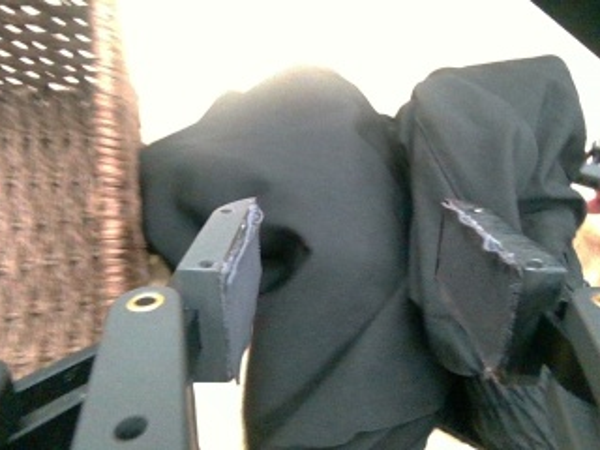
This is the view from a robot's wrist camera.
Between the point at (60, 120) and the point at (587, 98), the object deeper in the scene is the point at (587, 98).
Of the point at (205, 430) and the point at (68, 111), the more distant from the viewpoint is the point at (68, 111).
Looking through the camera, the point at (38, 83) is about 26.4 cm away.
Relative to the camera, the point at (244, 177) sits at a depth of 20.3 cm.
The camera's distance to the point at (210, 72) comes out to 31.4 cm.
